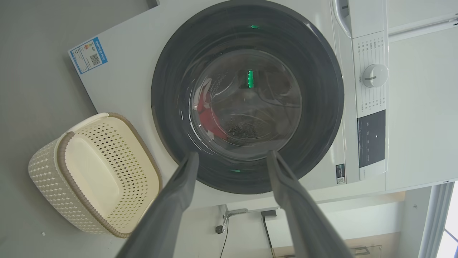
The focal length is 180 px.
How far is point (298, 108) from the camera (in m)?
0.382
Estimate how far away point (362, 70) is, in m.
0.321
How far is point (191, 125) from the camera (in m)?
0.412
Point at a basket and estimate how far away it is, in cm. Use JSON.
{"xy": [94, 173], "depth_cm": 42.5}
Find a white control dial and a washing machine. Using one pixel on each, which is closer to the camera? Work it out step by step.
White control dial: pixel (376, 72), depth ~ 31.6 cm
Washing machine: pixel (237, 79), depth ~ 39.1 cm
Compare the depths: 31.6 < 39.1
Answer: white control dial
